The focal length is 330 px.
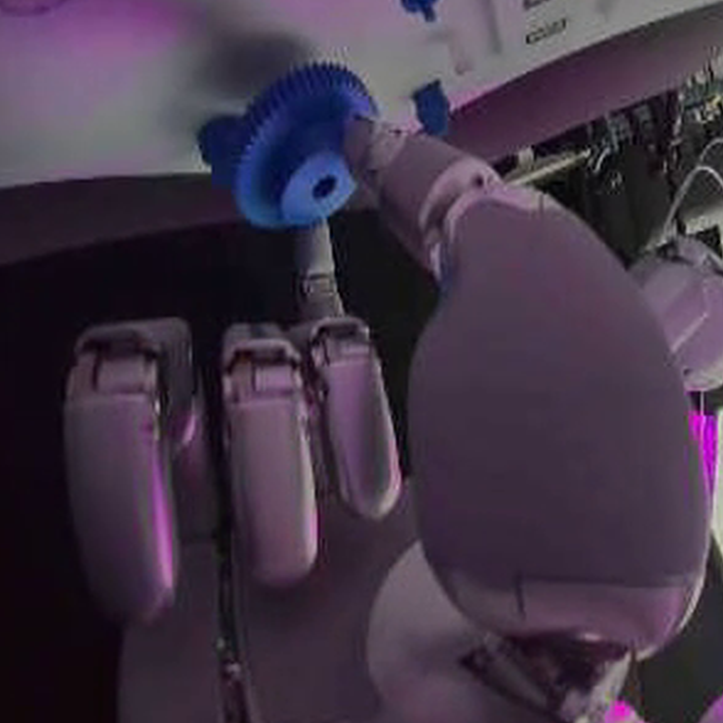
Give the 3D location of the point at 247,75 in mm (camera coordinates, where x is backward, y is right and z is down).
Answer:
(-104, -47, -85)

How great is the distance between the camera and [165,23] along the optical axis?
0.212ft

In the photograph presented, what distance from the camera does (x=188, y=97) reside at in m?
0.101

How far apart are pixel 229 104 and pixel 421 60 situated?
0.097 meters

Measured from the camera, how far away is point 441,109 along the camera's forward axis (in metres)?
0.166

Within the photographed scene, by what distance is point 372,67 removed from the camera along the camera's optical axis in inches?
5.17

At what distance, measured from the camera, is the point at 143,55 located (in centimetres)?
7.1

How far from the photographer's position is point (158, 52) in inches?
2.88

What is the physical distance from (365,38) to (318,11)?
30 millimetres

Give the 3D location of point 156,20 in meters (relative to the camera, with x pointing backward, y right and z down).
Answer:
(-0.062, -0.060, -0.071)

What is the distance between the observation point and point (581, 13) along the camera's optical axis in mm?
106

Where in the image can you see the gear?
(301, 143)

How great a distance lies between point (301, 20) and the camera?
8.7cm

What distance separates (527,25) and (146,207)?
0.798 ft

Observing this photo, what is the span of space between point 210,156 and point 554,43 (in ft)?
0.644
